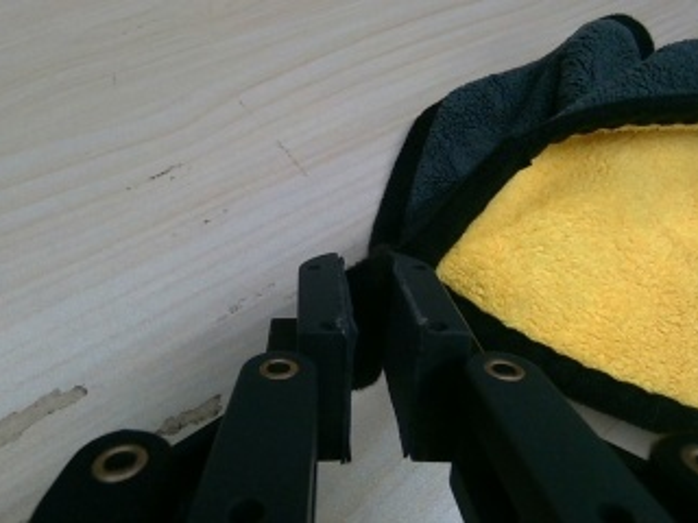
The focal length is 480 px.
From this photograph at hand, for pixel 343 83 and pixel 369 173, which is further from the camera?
pixel 343 83

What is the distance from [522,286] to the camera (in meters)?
0.16

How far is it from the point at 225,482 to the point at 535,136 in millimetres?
165

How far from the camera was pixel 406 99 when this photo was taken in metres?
0.21

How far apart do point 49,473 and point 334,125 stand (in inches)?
5.97

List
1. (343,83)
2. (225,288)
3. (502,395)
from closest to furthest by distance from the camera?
(502,395)
(225,288)
(343,83)

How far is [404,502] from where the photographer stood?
0.425 ft

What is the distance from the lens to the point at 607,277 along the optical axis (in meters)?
0.17

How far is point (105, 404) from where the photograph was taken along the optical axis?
12.7 centimetres

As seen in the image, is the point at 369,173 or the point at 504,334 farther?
the point at 369,173

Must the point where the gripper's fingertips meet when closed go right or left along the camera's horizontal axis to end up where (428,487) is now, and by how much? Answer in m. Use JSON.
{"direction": "right", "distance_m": 0.019}

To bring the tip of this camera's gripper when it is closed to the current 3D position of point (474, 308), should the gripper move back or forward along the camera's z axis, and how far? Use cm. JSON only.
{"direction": "forward", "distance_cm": 4.2}

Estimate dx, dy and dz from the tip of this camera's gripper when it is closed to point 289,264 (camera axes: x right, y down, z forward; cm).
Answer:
(-2.3, -0.6, 4.4)

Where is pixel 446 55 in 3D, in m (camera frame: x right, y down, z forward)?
(0.046, -0.098, 0.227)

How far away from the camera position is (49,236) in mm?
147

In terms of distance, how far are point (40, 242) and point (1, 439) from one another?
6.0 cm

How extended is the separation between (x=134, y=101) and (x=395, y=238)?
11.6 centimetres

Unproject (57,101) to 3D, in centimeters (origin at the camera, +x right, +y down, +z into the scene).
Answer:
(-11.2, -6.2, 17.4)

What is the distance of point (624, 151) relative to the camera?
19.0cm

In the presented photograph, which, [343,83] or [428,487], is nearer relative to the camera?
[428,487]

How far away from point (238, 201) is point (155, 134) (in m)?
0.04

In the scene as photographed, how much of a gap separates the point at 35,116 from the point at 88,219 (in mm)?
53

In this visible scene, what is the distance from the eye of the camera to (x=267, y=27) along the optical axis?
216 mm

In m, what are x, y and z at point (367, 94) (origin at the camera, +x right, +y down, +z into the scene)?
(0.008, -0.072, 0.204)

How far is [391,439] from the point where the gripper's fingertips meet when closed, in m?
0.05

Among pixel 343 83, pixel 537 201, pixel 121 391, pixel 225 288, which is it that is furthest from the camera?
pixel 343 83

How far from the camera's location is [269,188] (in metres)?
0.17
